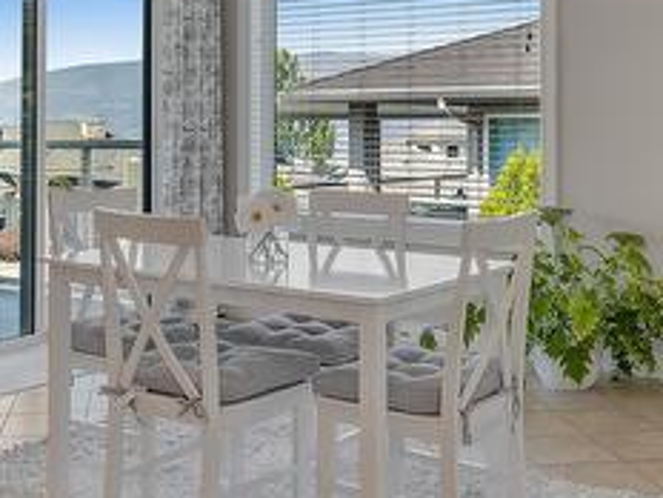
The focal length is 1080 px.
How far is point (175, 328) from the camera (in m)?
3.217
